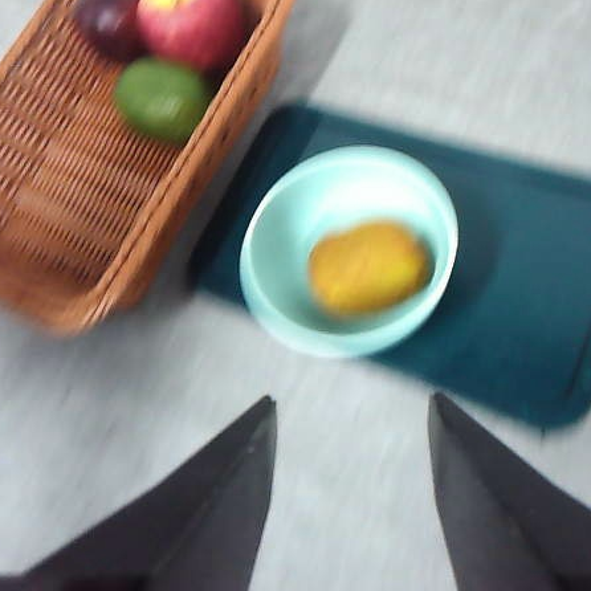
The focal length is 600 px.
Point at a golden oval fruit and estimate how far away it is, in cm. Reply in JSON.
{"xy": [163, 100], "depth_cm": 39.9}
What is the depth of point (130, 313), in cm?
41.1
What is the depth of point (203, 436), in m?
0.369
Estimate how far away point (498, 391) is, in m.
0.338
